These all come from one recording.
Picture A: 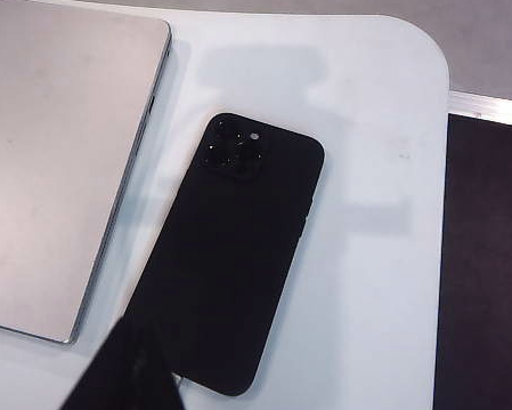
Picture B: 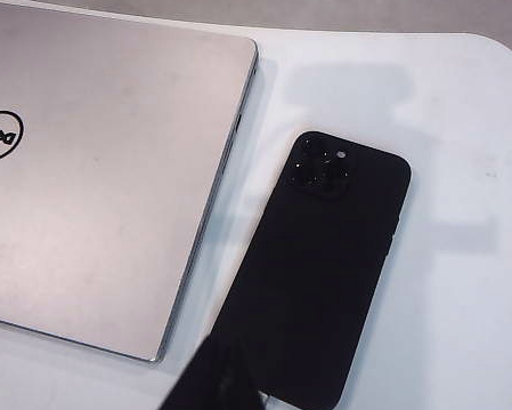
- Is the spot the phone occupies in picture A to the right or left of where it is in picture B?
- left
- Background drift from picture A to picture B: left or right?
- right
